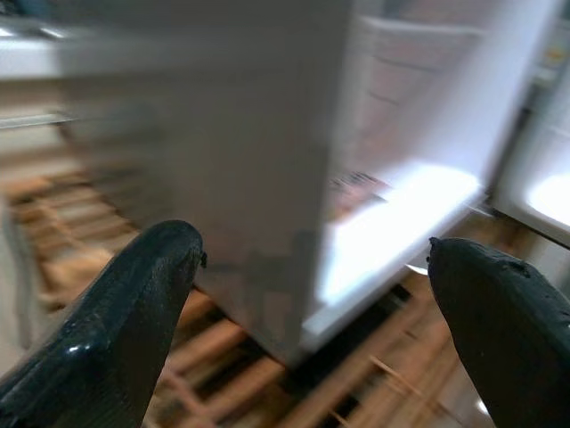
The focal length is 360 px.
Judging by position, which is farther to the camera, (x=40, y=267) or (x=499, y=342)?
(x=40, y=267)

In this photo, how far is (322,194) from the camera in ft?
0.58

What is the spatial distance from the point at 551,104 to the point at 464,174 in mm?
118

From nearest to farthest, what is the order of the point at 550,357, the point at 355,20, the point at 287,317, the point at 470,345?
the point at 550,357 < the point at 470,345 < the point at 355,20 < the point at 287,317

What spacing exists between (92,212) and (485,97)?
473mm

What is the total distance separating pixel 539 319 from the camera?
63 mm

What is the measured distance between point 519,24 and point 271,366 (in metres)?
0.42

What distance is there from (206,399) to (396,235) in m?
0.22

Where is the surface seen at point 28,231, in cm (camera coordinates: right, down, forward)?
(-26.1, 2.1, 36.4)

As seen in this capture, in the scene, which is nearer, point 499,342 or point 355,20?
point 499,342

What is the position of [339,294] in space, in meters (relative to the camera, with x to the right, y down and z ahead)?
(0.040, 0.061, 0.263)

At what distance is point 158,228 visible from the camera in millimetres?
88

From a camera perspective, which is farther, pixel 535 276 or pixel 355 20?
pixel 355 20

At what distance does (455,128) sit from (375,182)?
0.13 metres

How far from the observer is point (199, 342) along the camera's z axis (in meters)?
0.27

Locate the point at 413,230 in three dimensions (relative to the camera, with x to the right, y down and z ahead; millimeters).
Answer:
(130, 20, 361)

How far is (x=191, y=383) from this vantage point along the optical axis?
0.793 ft

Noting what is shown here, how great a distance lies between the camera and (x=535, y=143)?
1.333 ft

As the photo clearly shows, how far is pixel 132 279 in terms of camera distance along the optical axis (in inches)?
2.62

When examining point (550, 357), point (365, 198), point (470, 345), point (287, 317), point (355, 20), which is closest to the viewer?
point (550, 357)

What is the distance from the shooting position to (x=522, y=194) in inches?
17.02

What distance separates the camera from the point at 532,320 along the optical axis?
0.06 meters
